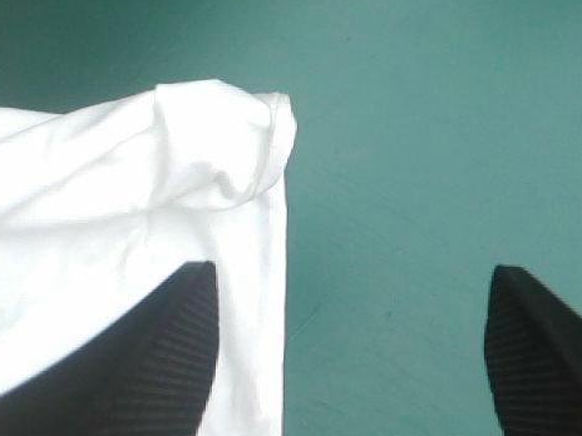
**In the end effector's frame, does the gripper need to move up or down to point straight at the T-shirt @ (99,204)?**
down

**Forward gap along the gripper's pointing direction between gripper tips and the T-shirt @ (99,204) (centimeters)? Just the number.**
15.7

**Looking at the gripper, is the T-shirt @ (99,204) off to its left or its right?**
left

